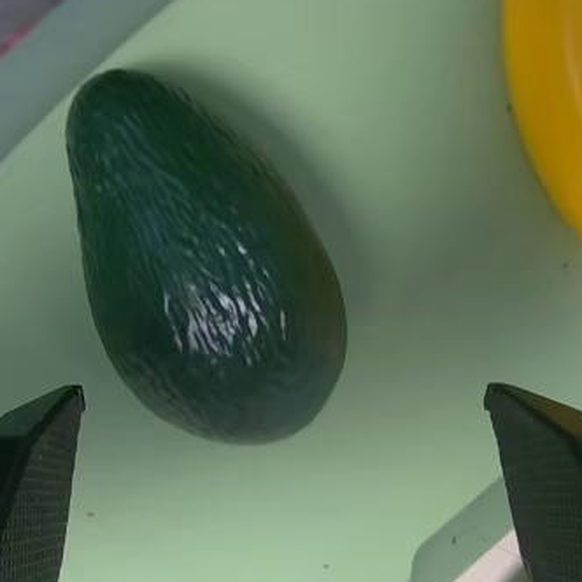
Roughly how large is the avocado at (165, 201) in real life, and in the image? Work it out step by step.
Physical size ≈ 9.6 cm
Endpoints: (102, 74), (283, 437)
Apparent size = √((283 - 102)² + (437 - 74)²) = 406 px
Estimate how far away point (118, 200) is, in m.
0.152
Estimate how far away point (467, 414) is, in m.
0.230
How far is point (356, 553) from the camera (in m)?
0.236
